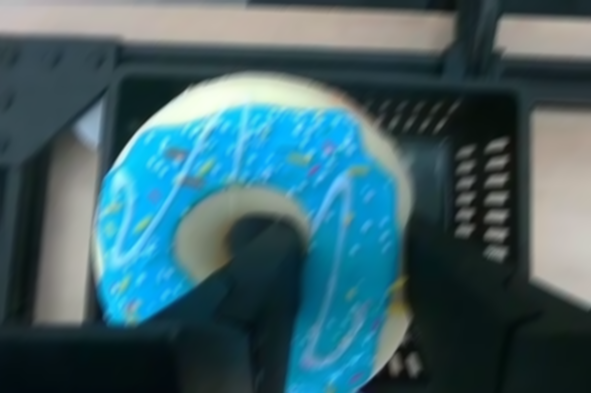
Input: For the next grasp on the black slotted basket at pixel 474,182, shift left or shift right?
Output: To bring the tool in line with the black slotted basket at pixel 474,182, nudge it right.
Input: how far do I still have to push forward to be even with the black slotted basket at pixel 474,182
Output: Looking down the gripper's axis, the fingertips are behind the black slotted basket at pixel 474,182 by 0.076 meters.
